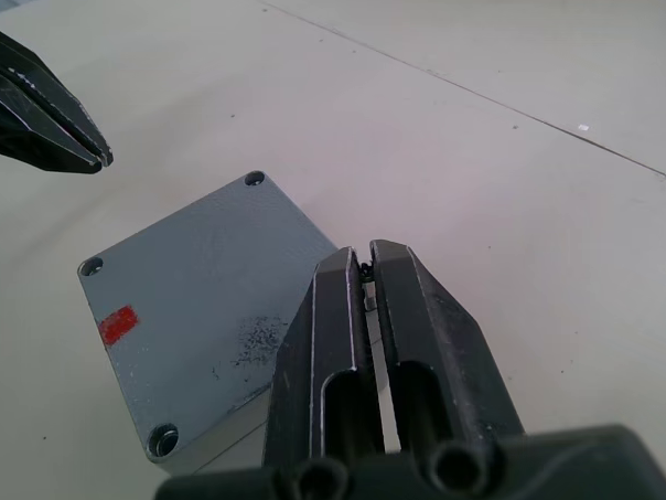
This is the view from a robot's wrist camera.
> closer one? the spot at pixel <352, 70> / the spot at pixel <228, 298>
the spot at pixel <228, 298>
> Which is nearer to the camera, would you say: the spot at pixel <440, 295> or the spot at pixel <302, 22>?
the spot at pixel <440, 295>
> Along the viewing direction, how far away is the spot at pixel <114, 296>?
11.9 centimeters
